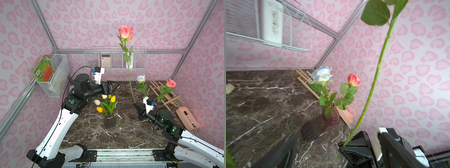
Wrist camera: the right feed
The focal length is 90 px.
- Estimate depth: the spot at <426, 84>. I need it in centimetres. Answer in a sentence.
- Its depth is about 58.2 cm.
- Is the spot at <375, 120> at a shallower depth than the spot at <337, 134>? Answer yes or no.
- no
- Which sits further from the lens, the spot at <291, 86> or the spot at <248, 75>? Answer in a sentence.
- It would be the spot at <291, 86>.
